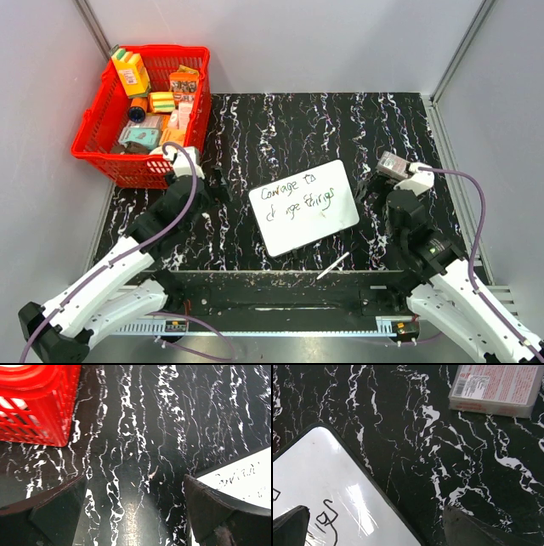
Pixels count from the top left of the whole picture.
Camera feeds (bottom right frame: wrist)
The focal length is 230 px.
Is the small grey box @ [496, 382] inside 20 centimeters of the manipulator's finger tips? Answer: no
